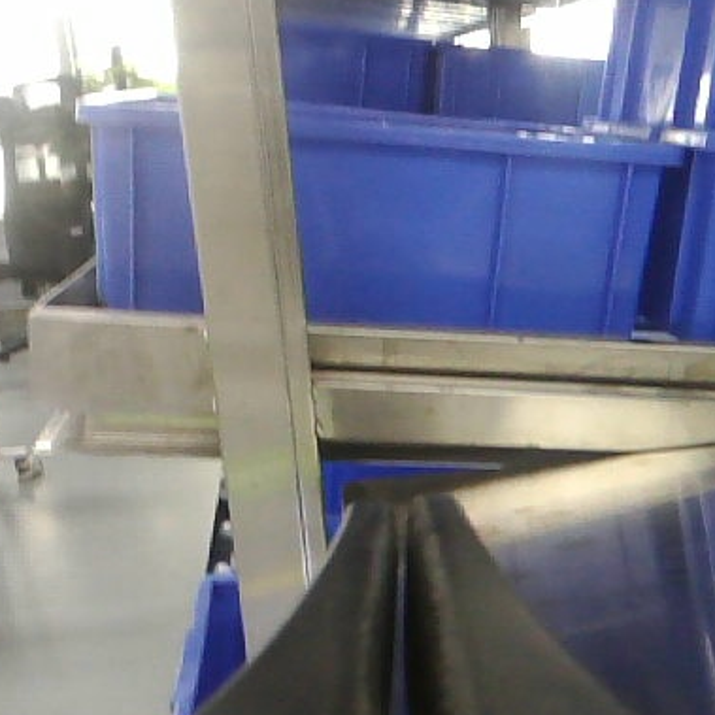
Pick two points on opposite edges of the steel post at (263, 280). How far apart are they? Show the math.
Actual size ≈ 6.3 cm
Edge pixels: (202, 287), (301, 276)
Size in the image = √((301 − 202)² + (287 − 276)²) = 100 px
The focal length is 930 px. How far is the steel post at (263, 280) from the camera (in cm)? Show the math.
Depth = focal length × actual size ÷ size in the image = 930 × 6.3 ÷ 100 = 58.6 cm
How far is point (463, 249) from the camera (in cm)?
75.3
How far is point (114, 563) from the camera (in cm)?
227.3
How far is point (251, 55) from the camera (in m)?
0.566
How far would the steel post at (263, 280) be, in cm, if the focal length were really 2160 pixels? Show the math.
Depth = focal length × actual size ÷ size in the image = 2160 × 6.3 ÷ 100 = 136.1 cm
